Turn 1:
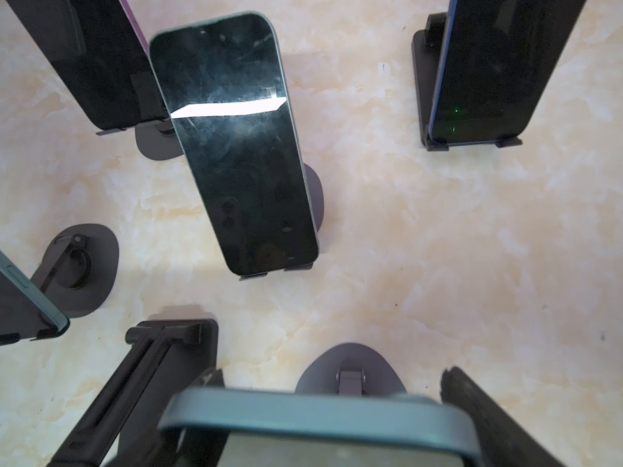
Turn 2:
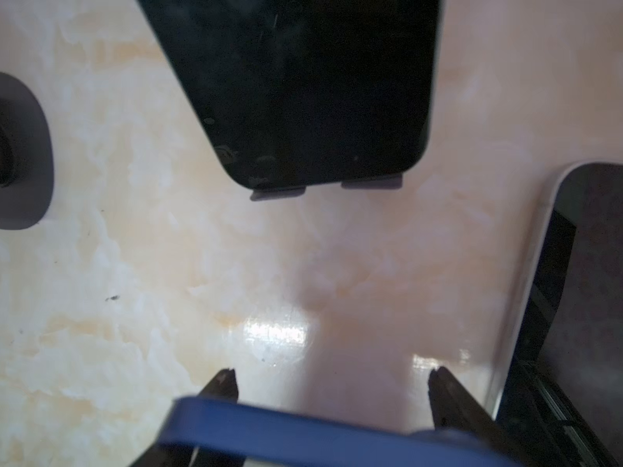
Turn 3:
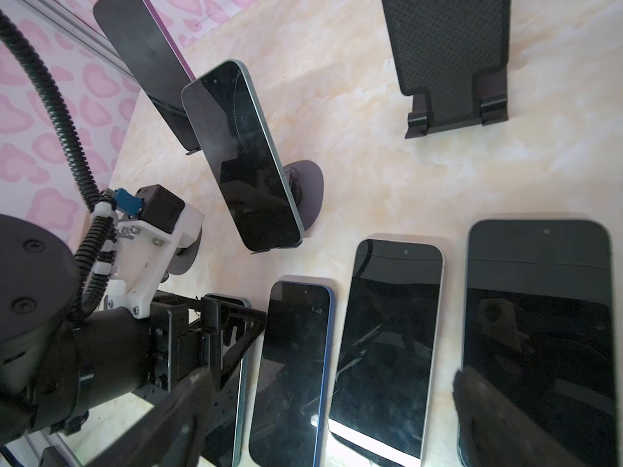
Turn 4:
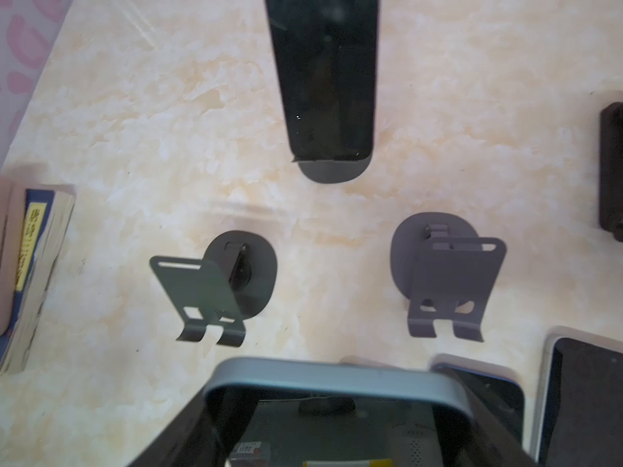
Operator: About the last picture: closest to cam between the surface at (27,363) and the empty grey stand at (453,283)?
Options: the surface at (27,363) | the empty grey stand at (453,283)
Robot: the empty grey stand at (453,283)
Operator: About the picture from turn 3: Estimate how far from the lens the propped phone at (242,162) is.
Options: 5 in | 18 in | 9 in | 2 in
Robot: 9 in
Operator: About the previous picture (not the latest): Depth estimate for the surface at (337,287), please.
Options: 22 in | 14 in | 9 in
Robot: 9 in
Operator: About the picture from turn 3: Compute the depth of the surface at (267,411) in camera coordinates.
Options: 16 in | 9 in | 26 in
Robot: 9 in
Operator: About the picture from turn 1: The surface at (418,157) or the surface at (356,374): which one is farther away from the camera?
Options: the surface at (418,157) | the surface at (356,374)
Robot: the surface at (418,157)
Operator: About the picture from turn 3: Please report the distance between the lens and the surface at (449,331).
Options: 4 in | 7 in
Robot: 7 in
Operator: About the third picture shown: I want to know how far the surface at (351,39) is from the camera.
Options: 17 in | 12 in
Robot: 12 in
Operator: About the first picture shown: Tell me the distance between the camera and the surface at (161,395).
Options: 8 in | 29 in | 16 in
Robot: 8 in
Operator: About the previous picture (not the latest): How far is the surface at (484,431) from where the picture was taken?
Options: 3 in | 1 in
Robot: 3 in
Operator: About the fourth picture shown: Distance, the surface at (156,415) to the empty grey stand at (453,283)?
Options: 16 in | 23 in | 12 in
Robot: 12 in
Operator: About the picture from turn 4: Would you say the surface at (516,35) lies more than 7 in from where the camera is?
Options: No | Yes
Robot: Yes
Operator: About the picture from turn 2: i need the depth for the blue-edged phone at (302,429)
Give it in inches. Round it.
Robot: 2 in
